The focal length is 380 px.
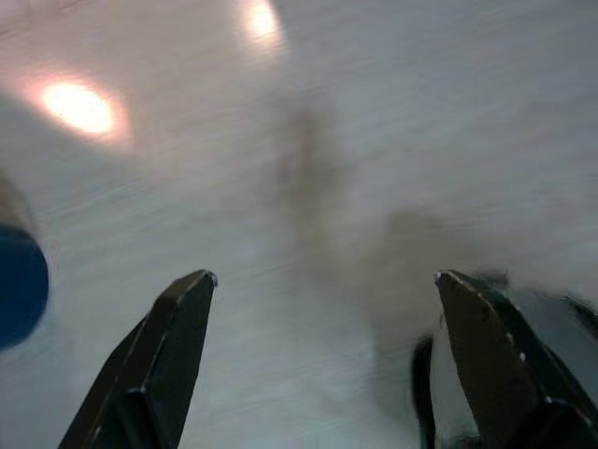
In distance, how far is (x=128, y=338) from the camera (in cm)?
7.4

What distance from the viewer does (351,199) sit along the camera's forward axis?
1.642ft

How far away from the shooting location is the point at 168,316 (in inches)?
3.09

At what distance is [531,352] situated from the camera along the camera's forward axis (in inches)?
2.80

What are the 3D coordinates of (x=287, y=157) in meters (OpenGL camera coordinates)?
(-0.019, 0.091, -0.521)

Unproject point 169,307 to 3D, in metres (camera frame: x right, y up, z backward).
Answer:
(-0.028, -0.018, -0.081)

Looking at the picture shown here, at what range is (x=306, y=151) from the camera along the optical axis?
1.699ft

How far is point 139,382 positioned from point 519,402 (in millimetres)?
68

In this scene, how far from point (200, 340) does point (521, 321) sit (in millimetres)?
76

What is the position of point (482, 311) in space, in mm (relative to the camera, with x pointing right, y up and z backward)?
(41, -20, -85)

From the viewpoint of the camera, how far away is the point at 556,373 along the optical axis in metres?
0.067

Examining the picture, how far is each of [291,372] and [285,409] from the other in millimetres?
45

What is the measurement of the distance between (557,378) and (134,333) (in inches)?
3.13

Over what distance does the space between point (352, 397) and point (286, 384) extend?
83 millimetres

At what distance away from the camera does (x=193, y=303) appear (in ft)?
0.302

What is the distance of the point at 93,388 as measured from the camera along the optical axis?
2.60 inches

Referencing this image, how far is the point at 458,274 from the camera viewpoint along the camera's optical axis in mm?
103
